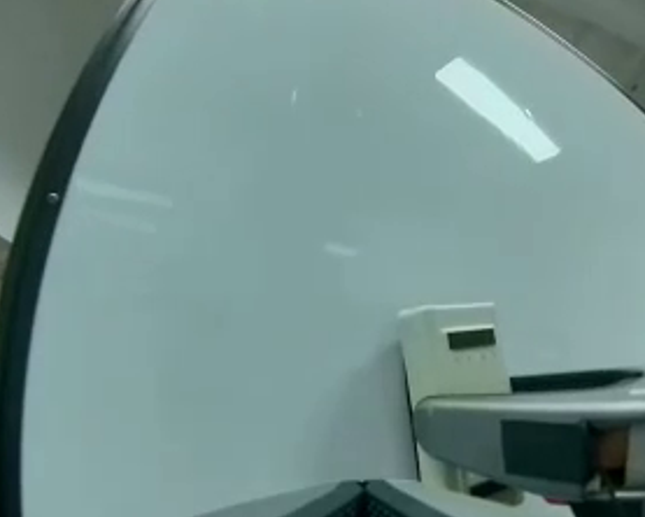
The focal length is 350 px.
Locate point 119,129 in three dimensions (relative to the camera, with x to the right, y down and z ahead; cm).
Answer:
(-13.8, -9.0, 22.1)

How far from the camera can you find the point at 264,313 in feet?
0.703

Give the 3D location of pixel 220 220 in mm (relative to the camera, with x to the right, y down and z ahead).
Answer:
(-65, -25, 222)

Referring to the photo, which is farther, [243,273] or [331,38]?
[331,38]

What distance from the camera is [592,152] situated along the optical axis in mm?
417

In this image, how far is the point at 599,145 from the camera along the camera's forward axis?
0.433 m

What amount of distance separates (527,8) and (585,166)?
2997mm

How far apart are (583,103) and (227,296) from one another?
0.599m

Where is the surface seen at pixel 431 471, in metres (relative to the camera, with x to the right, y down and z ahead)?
(0.053, 0.104, 0.148)

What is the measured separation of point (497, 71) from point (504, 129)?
104mm

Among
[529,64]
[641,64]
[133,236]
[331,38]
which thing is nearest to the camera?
[133,236]

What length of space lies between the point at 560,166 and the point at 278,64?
33.6 centimetres

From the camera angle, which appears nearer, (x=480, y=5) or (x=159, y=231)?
(x=159, y=231)

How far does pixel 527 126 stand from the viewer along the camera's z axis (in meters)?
0.370

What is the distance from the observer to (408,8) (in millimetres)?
371

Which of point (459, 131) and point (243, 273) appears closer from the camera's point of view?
point (243, 273)

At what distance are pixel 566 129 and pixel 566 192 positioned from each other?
0.396ft

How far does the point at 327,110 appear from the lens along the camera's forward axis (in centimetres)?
27.5

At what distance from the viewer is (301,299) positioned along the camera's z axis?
223mm

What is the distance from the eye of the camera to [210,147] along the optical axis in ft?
0.768

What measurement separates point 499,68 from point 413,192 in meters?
0.269

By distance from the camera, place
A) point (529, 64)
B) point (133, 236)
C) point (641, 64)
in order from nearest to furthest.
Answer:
point (133, 236) < point (529, 64) < point (641, 64)

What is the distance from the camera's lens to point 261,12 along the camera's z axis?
0.290 metres
